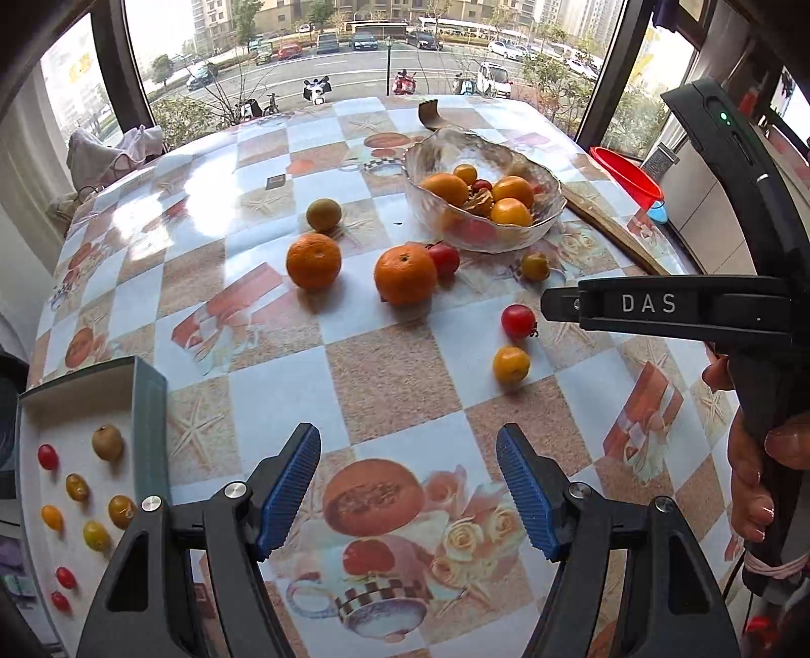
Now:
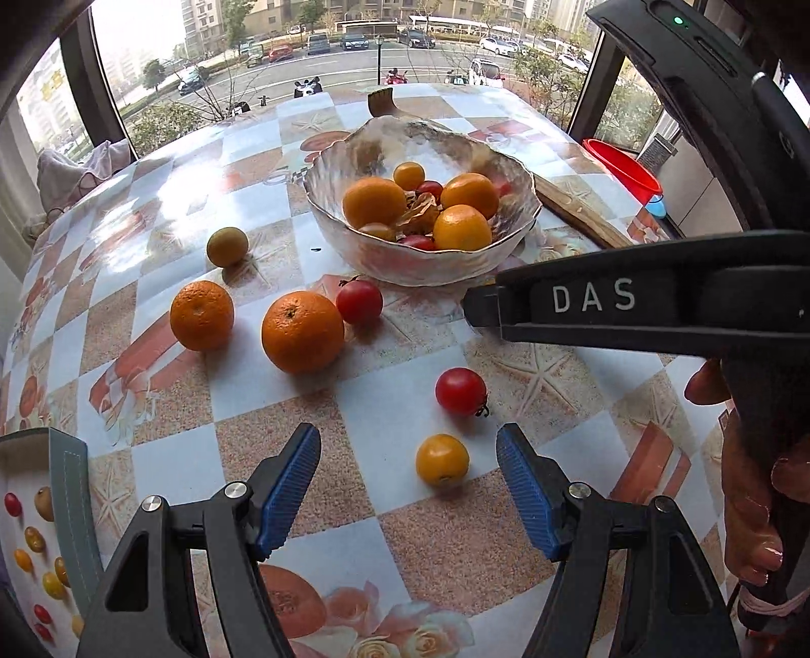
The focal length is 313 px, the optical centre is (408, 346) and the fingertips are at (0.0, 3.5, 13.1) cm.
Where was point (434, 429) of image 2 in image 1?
[503, 345]
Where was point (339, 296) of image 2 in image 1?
[430, 253]
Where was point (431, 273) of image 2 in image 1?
[495, 242]
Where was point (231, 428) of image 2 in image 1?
[341, 348]
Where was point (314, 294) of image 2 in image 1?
[418, 248]
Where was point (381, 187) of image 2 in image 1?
[454, 180]
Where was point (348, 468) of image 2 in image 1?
[441, 373]
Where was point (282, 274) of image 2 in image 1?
[374, 238]
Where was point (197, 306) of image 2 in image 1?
[318, 251]
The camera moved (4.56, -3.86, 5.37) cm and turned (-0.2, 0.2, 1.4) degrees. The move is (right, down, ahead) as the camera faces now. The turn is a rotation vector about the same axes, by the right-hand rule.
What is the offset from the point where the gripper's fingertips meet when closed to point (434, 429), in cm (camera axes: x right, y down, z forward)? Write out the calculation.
Same point in image 1: (503, 345)
Lens distortion: small
With the camera's turn undone = (503, 345) rotated by (0.2, -0.2, -1.4) degrees = (502, 342)
Parallax in y = 342 - 429 = -87 px
Pixels from centre = 342 - 346 = -4 px
Depth = (focal length * move down - pixels from centre * move ahead) / parallax = (313 * (-3.86) - (-4) * 5.37) / (-87) = (-1208.18 - (-21.48)) / (-87) = -1186.7 / (-87) = 13.6 cm
Right of the camera ~ 1.2 cm
Down from the camera ~ 3.8 cm
From the fingertips = (right, down, depth) - fingertips = (1.2, 3.8, 13.6) - (0.0, 3.5, 13.1) = (1.2, 0.3, 0.5) cm
Would the fingertips close on that exact spot? maybe
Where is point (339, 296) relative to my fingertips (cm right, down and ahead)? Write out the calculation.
Same point in image 1: (430, 253)
Lens distortion: small
With the camera's turn undone = (430, 253) rotated by (0.2, -0.2, -1.4) degrees = (427, 251)
Parallax in x = 427 - 339 = 88 px
Pixels from centre = 427 - 408 = 19 px
Depth = (focal length * move right - pixels from centre * move ahead) / parallax = (313 * 4.56 - 19 * 5.37) / 88 = (1427.28 - 102.03) / 88 = 1325.25 / 88 = 15.1 cm
Right of the camera = (x - centre x) * depth / focal length = (339 - 408) * 15.1 / 313 = -3.3 cm
Down from the camera = (y - centre y) * depth / focal length = (296 - 346) * 15.1 / 313 = -2.4 cm
From the fingertips = (right, down, depth) - fingertips = (-3.3, -2.4, 15.1) - (0.0, 3.5, 13.1) = (-3.3, -5.9, 2.0) cm
Would the fingertips close on that exact spot? no
